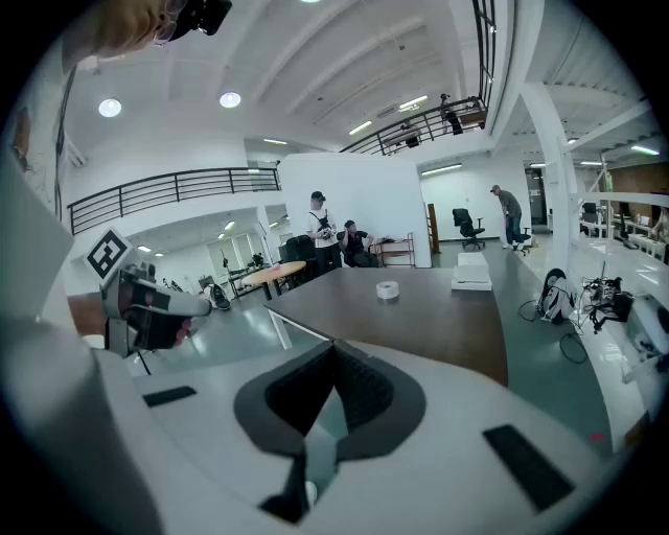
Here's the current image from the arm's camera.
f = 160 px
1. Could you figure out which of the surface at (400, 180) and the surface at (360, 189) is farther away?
the surface at (360, 189)
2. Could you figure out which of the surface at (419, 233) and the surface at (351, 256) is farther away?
the surface at (351, 256)
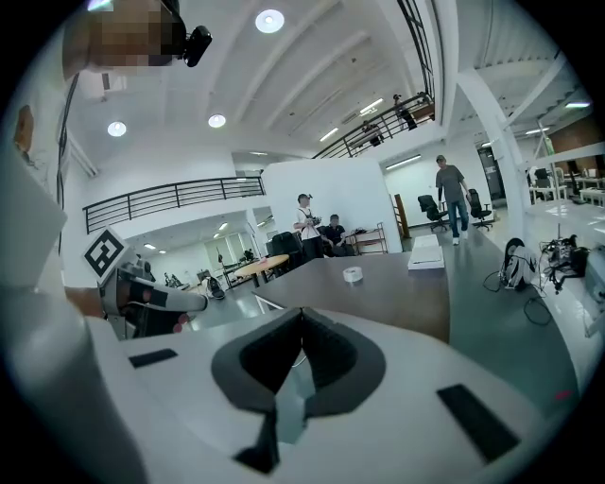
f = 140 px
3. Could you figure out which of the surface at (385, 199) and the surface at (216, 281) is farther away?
the surface at (216, 281)
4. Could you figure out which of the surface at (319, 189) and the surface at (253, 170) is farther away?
the surface at (253, 170)
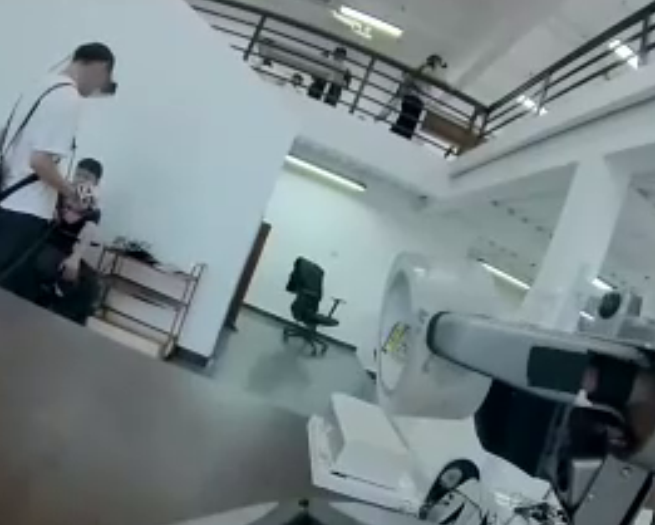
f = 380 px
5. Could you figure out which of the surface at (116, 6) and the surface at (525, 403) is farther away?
the surface at (116, 6)
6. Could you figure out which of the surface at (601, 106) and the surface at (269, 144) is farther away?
the surface at (269, 144)
